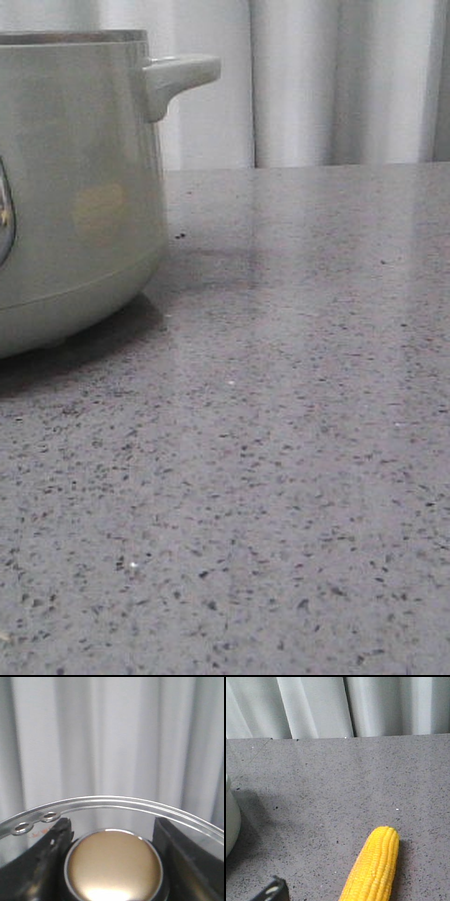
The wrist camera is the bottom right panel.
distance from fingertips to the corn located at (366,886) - 7.6 inches.
